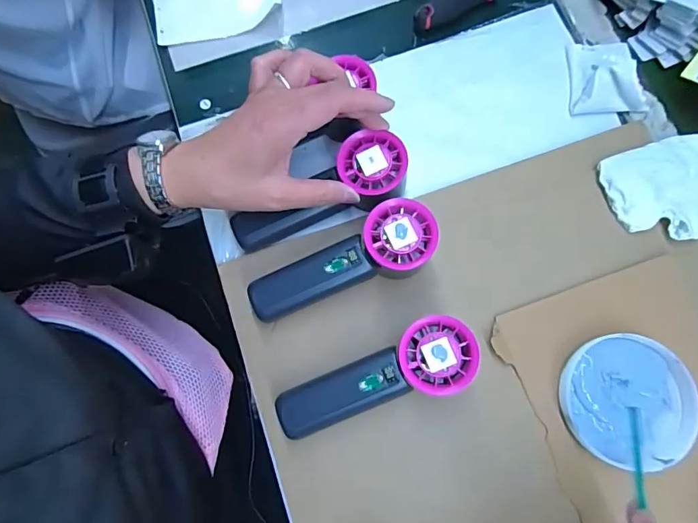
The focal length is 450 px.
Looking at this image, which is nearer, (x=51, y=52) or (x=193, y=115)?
(x=193, y=115)

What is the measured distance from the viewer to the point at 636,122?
1.389 feet

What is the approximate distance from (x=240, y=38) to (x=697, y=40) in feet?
1.457

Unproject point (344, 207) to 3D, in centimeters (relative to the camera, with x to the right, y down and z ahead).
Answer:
(-0.3, -4.6, 38.5)

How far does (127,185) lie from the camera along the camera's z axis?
322 mm

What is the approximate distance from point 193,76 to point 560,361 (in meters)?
0.428

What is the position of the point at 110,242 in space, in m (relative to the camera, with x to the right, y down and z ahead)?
(-0.176, -0.014, 0.332)

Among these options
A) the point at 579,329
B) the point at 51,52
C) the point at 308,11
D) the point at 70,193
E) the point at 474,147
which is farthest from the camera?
the point at 51,52

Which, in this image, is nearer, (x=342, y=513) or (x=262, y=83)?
(x=262, y=83)

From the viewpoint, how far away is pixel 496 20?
457mm

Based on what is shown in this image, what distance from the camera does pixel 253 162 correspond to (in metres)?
0.314

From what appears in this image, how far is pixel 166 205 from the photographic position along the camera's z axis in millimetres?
332

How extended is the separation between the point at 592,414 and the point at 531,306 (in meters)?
0.094

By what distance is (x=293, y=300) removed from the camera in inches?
14.20

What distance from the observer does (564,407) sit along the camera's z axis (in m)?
0.358

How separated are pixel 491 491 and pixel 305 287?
0.220m

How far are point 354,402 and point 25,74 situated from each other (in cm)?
56.9

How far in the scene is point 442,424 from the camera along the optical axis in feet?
1.246

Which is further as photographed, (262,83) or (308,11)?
(308,11)

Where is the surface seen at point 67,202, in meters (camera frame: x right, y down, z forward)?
(-0.206, -0.043, 0.331)

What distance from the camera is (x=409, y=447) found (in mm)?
382

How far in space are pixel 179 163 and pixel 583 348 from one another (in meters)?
0.345

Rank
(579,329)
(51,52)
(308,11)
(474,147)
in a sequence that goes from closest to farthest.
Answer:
(579,329), (474,147), (308,11), (51,52)
